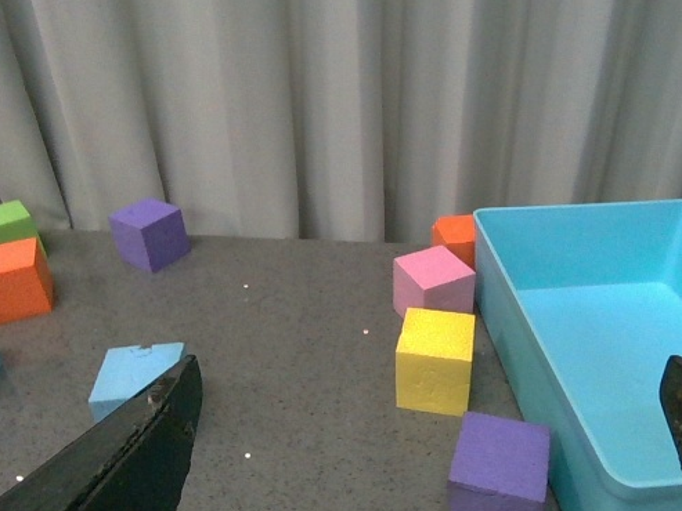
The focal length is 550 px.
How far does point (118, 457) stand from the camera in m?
0.075

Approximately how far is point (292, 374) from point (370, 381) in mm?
70

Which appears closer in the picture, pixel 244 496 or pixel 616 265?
pixel 244 496

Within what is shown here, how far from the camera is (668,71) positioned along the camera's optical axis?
0.593 meters

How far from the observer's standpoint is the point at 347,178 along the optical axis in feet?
2.210

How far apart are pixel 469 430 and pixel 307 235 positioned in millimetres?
439

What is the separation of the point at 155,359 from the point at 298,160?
1.128ft

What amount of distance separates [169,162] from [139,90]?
0.318 feet

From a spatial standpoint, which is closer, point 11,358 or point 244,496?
point 244,496

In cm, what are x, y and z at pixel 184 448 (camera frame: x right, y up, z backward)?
(-2.6, -3.2, -9.4)

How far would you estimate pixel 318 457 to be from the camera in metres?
0.420

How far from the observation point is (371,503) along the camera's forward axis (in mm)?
384

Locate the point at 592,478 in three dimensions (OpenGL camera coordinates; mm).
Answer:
(145, -128, -308)

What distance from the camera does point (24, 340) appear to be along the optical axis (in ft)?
1.830

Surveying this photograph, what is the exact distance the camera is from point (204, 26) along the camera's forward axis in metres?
0.583

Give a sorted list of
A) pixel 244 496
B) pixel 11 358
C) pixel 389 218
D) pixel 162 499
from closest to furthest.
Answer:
pixel 162 499, pixel 244 496, pixel 11 358, pixel 389 218

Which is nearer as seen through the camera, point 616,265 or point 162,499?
point 162,499

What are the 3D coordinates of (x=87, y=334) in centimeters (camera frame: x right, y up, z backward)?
(-25.0, -7.9, -56.1)

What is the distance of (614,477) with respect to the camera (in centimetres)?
27.9

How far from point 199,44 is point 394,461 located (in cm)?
46.6

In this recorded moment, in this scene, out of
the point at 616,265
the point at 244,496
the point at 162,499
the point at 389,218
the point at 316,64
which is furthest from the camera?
the point at 389,218

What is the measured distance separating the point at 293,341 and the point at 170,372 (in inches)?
17.57

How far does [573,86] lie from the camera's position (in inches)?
23.25
